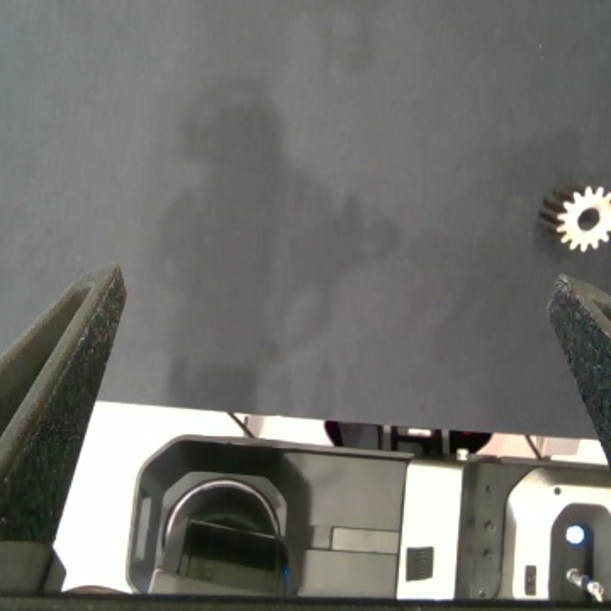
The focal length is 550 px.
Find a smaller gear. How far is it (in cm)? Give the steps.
Position in the image: (581, 211)
Edges: (557, 190), (609, 237)
Apparent span = sqrt((609 - 557)^2 + (237 - 190)^2) = 70 px
True span ≈ 4.5 cm
Depth = focal length * true span / apparent span = 550 * 4.5 / 70 = 35.4 cm
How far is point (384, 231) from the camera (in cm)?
37.4
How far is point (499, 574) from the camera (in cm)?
52.1
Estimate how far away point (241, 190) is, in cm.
35.9
